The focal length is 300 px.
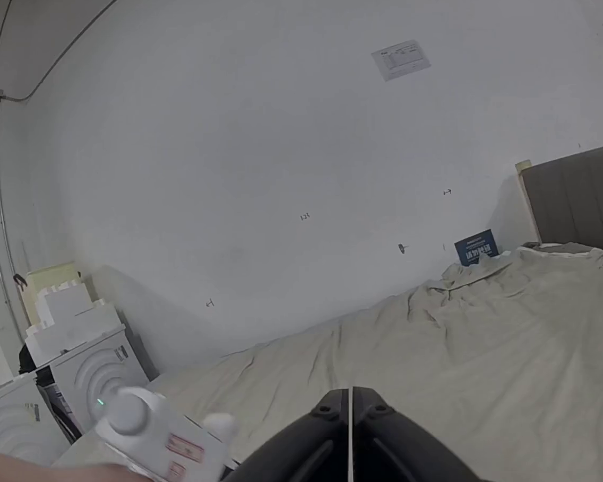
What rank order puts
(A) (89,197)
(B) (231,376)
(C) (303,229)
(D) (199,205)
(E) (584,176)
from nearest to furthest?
(E) (584,176) < (B) (231,376) < (C) (303,229) < (D) (199,205) < (A) (89,197)

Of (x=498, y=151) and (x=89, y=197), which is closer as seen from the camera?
(x=498, y=151)

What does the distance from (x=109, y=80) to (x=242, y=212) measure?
4.583 ft

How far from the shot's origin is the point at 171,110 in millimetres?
1470

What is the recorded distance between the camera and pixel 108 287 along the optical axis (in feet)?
5.619

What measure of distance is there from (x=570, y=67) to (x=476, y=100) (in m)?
0.620

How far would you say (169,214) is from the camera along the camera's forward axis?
59.83 inches

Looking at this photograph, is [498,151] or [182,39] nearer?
[498,151]

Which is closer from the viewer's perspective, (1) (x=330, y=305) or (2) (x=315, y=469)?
(2) (x=315, y=469)

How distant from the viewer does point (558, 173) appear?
68.8 cm

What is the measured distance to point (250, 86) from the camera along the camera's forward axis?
1.344 meters

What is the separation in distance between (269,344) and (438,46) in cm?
154.7

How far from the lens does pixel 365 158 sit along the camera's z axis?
123.5cm

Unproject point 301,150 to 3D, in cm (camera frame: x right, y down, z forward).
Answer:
(-0.8, -39.9, 130.5)

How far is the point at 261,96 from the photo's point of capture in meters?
1.332

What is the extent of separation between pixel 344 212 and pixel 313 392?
800 mm

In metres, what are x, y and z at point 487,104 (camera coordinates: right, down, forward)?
(0.787, -0.625, 1.070)

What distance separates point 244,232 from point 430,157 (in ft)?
2.926

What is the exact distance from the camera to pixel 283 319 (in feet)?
4.554

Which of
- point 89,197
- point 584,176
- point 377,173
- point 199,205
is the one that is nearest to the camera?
point 584,176

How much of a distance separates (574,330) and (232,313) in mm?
1391

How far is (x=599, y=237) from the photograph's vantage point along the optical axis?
541mm

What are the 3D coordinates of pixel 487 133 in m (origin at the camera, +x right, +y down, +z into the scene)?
(0.778, -0.485, 1.084)
